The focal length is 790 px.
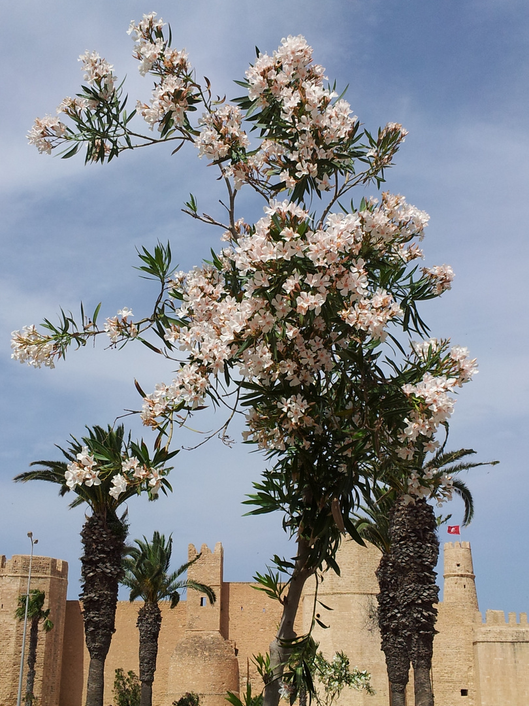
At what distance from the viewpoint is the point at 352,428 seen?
5.17m

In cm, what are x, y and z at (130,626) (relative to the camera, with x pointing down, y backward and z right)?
(1136, -3291, -555)

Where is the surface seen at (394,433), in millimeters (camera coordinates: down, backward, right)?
(514, -5082, 832)

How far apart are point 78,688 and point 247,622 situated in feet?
24.7

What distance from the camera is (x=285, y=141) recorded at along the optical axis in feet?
18.2

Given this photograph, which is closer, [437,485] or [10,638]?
[437,485]

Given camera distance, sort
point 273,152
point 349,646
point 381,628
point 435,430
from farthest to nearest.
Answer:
1. point 349,646
2. point 381,628
3. point 273,152
4. point 435,430

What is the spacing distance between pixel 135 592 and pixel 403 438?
2091cm

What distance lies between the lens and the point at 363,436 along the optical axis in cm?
488

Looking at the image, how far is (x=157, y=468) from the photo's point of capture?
4.92 meters

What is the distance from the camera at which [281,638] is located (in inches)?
208

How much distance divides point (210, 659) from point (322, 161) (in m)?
28.2

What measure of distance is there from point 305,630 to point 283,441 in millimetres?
25724

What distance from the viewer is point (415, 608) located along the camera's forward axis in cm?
1555

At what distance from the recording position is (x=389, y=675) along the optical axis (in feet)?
58.5

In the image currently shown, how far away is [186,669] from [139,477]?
27445mm

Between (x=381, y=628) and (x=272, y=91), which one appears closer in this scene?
(x=272, y=91)

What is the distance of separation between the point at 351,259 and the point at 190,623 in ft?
97.4

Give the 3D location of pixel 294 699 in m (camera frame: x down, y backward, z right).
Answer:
(2.19, -5.00, 0.19)

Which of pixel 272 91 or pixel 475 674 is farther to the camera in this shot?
pixel 475 674

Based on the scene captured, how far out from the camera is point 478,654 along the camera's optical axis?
2923 cm

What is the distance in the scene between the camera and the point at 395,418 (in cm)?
495

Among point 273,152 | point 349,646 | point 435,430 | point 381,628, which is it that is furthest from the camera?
point 349,646
